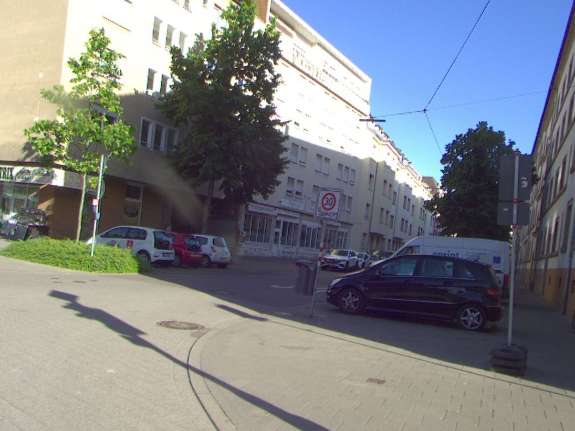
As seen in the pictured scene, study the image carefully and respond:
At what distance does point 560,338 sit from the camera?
36.6ft

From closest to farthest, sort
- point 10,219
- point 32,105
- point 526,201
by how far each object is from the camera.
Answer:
point 526,201 → point 32,105 → point 10,219

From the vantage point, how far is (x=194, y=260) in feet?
72.3

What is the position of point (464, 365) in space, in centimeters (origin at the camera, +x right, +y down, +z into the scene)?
(250, 203, 715)

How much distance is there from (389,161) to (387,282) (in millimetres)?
50826

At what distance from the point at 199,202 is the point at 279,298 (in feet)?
73.2

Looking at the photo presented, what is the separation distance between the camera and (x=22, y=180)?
83.4 ft

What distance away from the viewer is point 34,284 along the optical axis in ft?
37.9

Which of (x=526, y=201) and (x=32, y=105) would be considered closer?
(x=526, y=201)

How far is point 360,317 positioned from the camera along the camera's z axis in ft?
39.7

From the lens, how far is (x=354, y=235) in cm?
5549

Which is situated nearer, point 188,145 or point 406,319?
point 406,319

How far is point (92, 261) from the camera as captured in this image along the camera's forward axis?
1573 centimetres

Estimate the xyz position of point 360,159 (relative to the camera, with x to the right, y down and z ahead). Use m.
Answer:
(7.78, -5.69, 55.64)

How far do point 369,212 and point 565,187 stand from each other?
33131mm

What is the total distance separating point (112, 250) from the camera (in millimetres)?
16873

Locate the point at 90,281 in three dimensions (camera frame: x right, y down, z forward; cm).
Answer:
(-507, 163, 1323)

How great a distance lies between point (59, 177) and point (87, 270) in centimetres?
1088

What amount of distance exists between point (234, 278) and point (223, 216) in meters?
20.1

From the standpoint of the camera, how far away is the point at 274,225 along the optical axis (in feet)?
141

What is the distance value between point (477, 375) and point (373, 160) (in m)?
51.6

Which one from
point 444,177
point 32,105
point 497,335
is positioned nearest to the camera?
point 497,335
